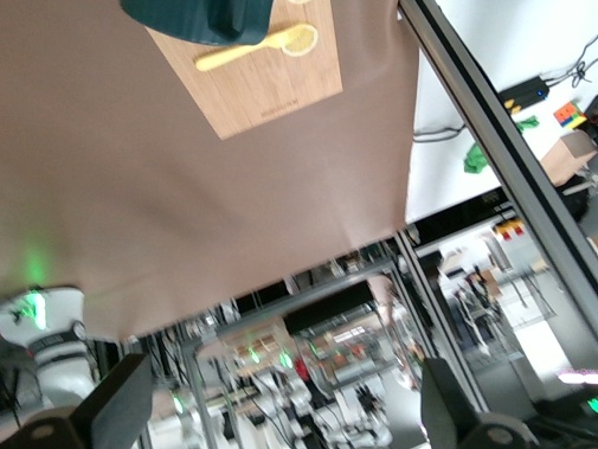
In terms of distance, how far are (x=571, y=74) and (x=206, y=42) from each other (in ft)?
3.791

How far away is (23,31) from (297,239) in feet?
3.473

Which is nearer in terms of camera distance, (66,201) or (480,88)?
(480,88)

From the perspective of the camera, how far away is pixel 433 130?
113.7 cm

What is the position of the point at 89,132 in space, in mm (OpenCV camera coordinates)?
(-324, -143, 715)

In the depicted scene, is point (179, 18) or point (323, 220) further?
point (323, 220)

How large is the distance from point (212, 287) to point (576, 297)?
1.287m

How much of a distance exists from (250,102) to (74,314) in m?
0.765

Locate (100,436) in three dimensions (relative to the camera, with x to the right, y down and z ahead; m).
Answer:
(-0.051, 0.054, 0.120)

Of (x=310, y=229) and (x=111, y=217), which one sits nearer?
(x=111, y=217)

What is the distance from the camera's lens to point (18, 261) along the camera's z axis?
99.3 centimetres

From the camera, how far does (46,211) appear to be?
2.835ft

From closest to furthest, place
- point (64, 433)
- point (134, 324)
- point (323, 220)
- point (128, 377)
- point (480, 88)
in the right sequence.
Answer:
point (64, 433) < point (128, 377) < point (480, 88) < point (323, 220) < point (134, 324)

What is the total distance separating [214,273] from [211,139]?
741mm

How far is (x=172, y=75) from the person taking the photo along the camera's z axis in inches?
26.34

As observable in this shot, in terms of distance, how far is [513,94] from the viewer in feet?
3.548

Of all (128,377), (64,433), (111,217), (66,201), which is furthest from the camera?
(111,217)

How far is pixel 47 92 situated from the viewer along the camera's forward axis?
62.2 centimetres

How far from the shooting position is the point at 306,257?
1.710m

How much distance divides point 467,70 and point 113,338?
5.242 ft

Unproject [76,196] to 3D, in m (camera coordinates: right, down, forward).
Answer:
(-0.409, -0.053, 0.854)

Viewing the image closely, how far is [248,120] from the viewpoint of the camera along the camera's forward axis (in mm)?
803

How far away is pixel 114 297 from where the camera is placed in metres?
1.389
